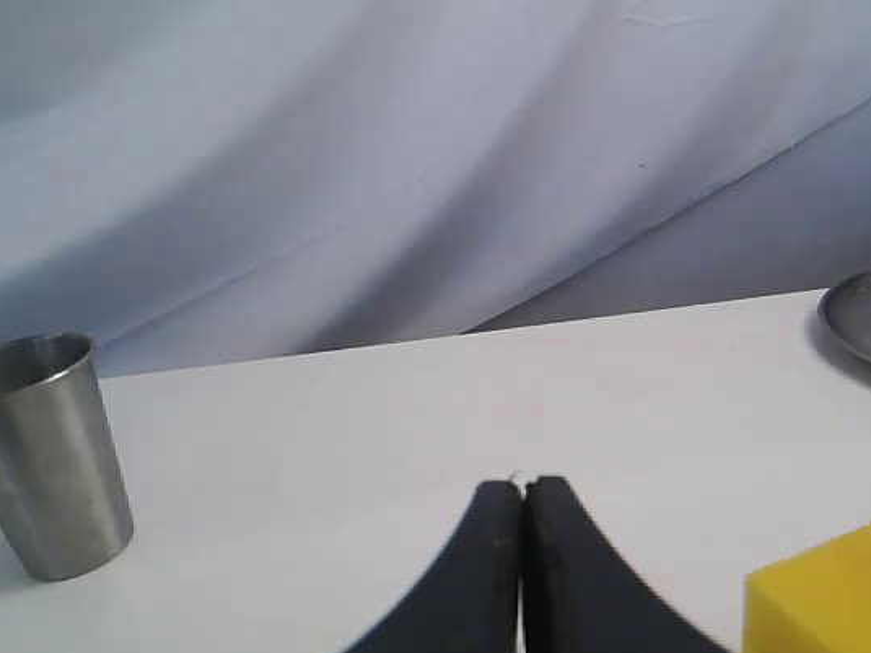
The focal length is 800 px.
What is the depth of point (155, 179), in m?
0.744
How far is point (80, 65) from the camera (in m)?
0.698
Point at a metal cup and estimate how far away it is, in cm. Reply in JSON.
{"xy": [61, 455], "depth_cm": 41.9}
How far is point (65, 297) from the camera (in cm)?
76.9
